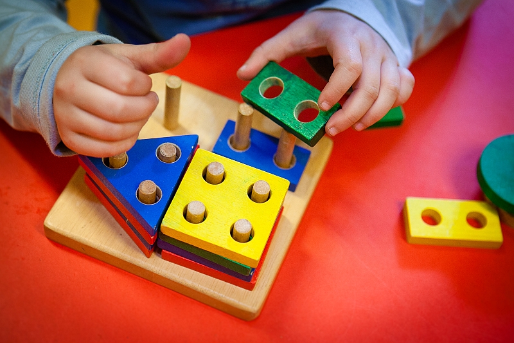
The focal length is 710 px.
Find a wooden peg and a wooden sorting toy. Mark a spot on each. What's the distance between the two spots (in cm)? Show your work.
Wooden peg: at (172, 101), depth ≈ 49.3 cm
Wooden sorting toy: at (125, 255), depth ≈ 45.0 cm
Difference in the image plane ≈ 10.5 cm
Depth difference = 49.3 − 45.0 = 4.3 cm
Distance = √(difference in the image plane² + depth difference²) = √(10.5² + 4.3²) = 11.3 cm
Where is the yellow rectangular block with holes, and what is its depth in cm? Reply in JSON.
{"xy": [225, 209], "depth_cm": 43.9}
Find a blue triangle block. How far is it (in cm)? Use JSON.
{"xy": [140, 173], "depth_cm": 45.1}
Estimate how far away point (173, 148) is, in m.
0.46
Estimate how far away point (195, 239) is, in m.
0.42
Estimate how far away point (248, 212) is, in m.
0.44
